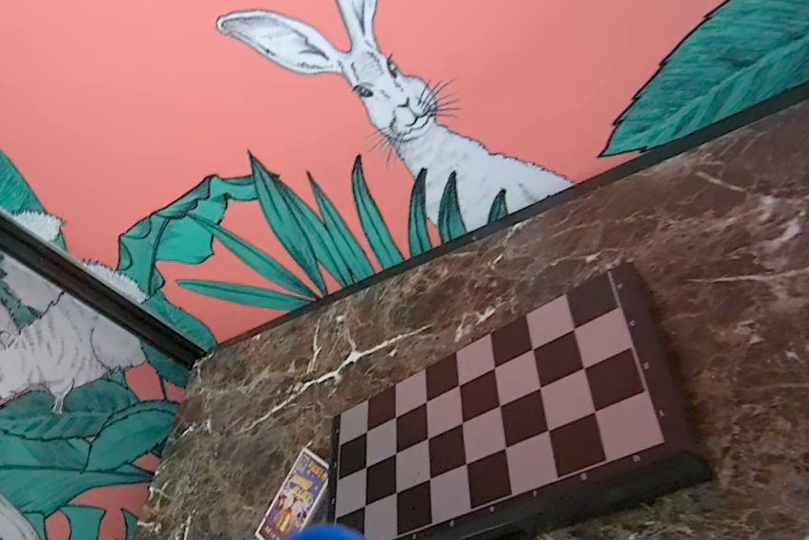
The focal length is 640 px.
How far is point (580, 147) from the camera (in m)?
0.558
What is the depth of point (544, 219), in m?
0.556
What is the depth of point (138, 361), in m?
0.941
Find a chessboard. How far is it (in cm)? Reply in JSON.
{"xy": [539, 432], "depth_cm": 41.6}
